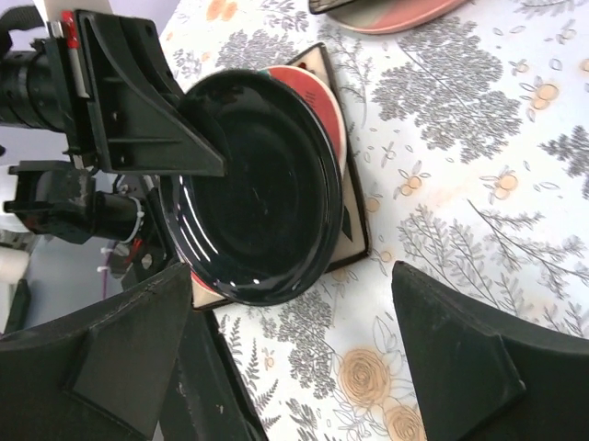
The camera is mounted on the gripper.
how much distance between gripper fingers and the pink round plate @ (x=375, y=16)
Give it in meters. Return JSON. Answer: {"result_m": 0.262}
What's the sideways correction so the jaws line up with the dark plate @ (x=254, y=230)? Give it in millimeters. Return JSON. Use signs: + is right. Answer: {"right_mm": -26}
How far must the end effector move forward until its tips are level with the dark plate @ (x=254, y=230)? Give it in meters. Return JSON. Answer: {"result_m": 0.072}
